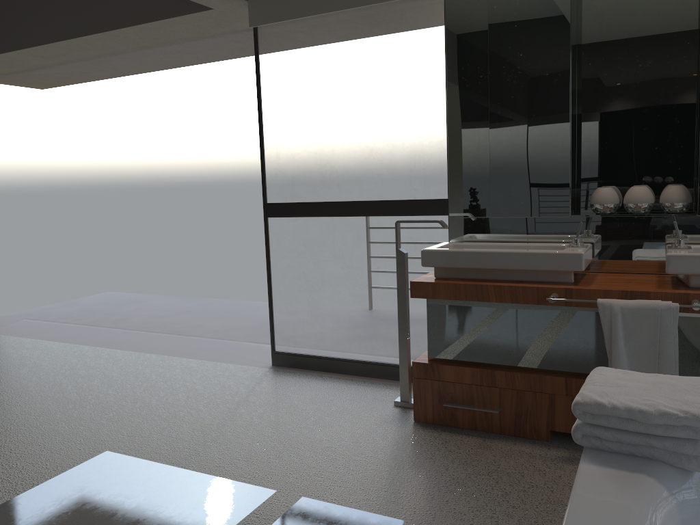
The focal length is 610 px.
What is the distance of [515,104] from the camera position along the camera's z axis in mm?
3036

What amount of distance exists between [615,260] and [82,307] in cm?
537

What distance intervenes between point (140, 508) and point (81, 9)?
3596mm

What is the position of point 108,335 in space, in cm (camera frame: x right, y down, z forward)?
(-202, 67, 507)

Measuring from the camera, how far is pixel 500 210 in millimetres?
3136

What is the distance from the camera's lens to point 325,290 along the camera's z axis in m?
6.46

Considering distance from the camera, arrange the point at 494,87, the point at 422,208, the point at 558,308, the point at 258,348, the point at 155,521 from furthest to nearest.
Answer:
the point at 258,348 → the point at 422,208 → the point at 494,87 → the point at 558,308 → the point at 155,521

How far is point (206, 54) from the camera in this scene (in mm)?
5101

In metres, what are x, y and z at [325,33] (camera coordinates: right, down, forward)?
(-0.39, -3.61, 9.83)

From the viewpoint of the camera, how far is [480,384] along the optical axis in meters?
2.83

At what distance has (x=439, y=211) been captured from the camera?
3.39 metres

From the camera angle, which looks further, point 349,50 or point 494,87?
point 349,50

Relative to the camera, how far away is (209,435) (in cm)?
295

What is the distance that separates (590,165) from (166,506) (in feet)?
8.35

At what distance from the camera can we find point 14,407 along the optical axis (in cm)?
345

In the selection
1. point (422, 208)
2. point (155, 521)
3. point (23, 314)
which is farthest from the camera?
point (23, 314)

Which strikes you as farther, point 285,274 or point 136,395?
point 285,274

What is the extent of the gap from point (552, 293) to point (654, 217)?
2.22ft

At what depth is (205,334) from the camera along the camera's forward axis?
4.99m

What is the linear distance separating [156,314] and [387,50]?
344 centimetres

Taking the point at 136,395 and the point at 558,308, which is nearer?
the point at 558,308

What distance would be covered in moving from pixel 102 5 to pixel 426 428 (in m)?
3.60

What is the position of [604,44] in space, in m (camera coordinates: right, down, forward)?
(1.27, -1.06, 3.03)
